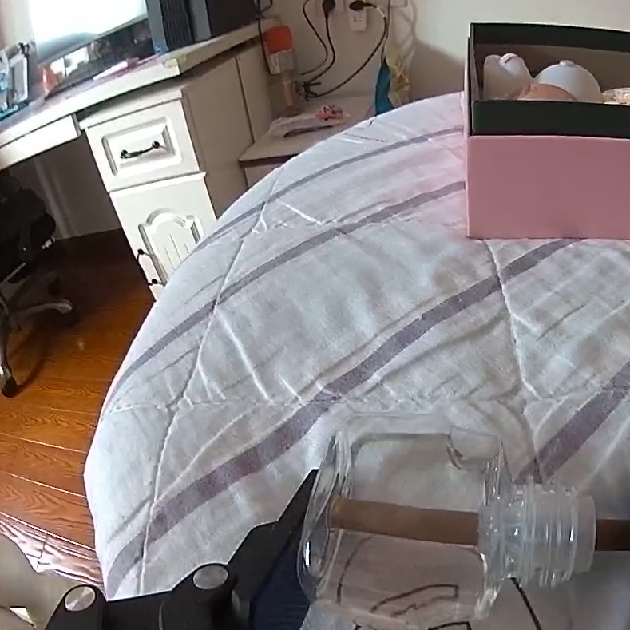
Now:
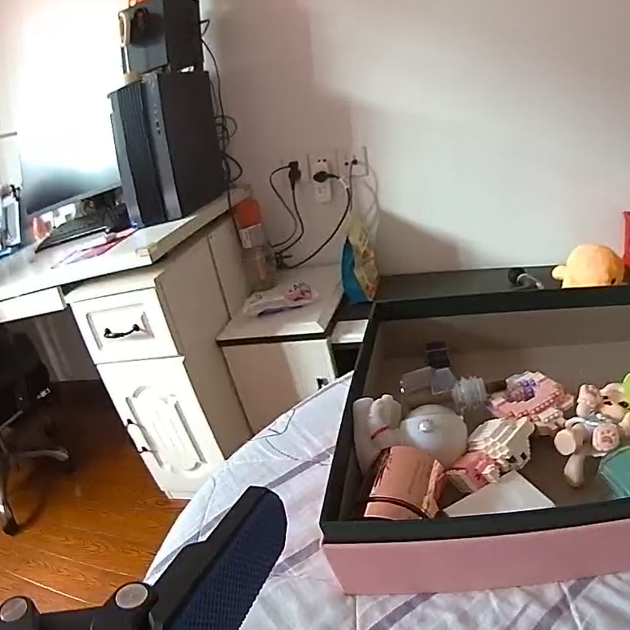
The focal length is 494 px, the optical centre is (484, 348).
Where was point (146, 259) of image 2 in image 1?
[174, 69]
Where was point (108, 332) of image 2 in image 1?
[124, 153]
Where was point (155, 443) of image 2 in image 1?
[166, 274]
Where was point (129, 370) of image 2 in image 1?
[145, 193]
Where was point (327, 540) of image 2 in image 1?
[475, 133]
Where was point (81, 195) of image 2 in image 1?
[95, 37]
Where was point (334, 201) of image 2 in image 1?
[369, 29]
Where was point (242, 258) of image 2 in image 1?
[268, 85]
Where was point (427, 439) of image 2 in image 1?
[564, 91]
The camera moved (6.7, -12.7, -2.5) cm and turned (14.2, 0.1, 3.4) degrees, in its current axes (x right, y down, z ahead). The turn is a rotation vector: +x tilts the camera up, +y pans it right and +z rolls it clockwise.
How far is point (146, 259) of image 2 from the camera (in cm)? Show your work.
Match in image 1: (174, 69)
Lens distortion: too large to triangulate
Depth ≈ 82.2 cm
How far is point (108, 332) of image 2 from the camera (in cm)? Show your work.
Match in image 1: (124, 153)
Lens distortion: too large to triangulate
Depth ≈ 88.4 cm
